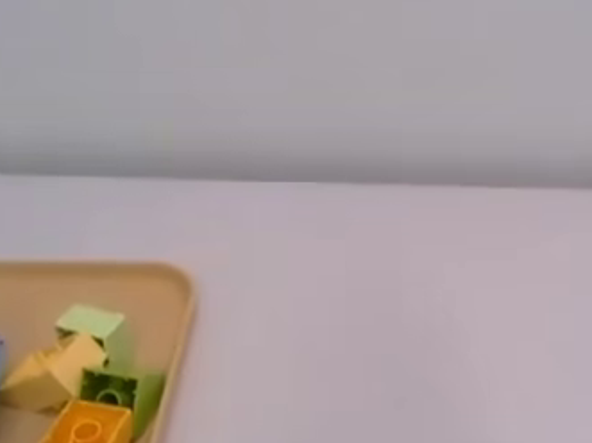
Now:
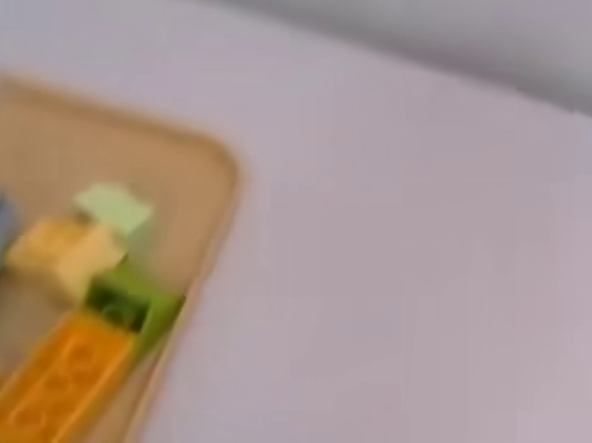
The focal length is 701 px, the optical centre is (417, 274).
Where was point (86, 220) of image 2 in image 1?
[69, 334]
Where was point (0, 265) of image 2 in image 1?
[0, 391]
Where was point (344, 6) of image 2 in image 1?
[251, 153]
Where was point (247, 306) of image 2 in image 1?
[222, 377]
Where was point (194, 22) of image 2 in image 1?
[129, 191]
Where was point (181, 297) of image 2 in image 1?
[163, 377]
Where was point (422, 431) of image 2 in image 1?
[398, 434]
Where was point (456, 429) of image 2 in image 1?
[427, 426]
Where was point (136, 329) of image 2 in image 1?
[129, 406]
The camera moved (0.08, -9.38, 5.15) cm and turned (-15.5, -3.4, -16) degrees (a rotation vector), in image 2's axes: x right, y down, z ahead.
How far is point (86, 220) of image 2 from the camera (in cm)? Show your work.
Same point in image 1: (69, 334)
Lens distortion: small
With the camera's turn undone = (69, 334) rotated by (15.5, 3.4, 16) degrees = (133, 52)
Parallax in y = 52 - 220 = -168 px
Pixels from centre = 52 - 274 = -222 px
Depth = (focal length * move down - pixels from centre * move ahead) / parallax = (701 * (-9.38) - (-222) * 5.15) / (-168) = (-6575.38 - (-1143.3)) / (-168) = -5432.08 / (-168) = 32.3 cm
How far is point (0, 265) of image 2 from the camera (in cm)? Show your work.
Same point in image 1: (0, 391)
Lens distortion: too large to triangulate
Estimated depth: about 32.2 cm
